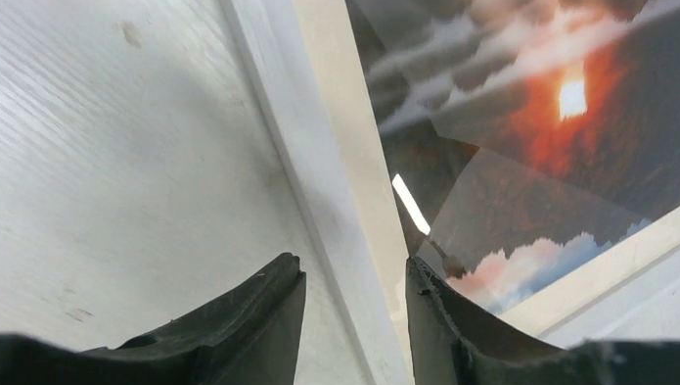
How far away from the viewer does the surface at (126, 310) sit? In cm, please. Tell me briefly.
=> From the viewpoint of this photo, the surface at (126, 310) is 19.5 centimetres away.
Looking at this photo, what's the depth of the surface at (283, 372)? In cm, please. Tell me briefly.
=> The camera sees the surface at (283, 372) at a depth of 11.7 centimetres.
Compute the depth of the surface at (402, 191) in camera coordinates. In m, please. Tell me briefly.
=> The surface at (402, 191) lies at roughly 0.226 metres from the camera.
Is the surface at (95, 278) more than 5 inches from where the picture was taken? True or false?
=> true
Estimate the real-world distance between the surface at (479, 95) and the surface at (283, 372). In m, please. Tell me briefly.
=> The straight-line distance between the surface at (479, 95) and the surface at (283, 372) is 0.170 metres.
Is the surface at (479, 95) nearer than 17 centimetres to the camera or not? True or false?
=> false
